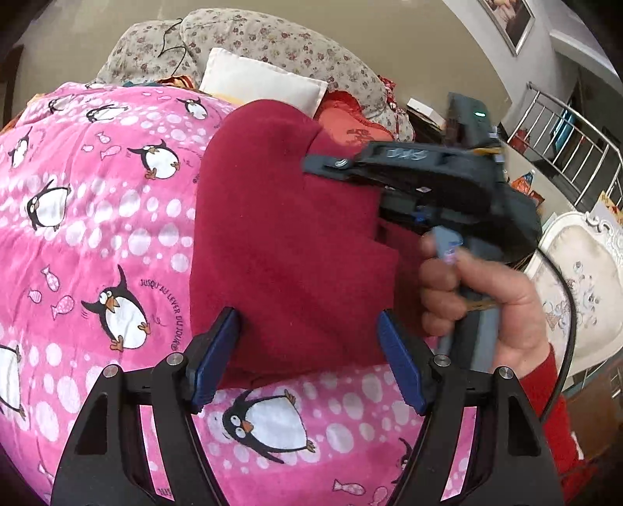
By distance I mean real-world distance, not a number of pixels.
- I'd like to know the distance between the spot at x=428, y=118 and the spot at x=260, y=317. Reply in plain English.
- They're about 57.6 inches apart.
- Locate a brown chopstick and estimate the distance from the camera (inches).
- The camera can't see the brown chopstick from here.
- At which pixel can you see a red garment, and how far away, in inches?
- x=280, y=248, 4.8 inches
